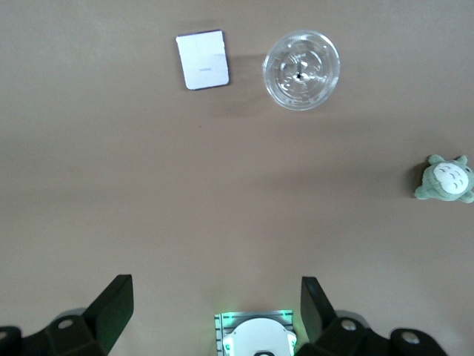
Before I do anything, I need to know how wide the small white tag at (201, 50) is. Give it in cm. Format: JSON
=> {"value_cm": 7.5}
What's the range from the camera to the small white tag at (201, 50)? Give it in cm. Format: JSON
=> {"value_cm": 47.8}
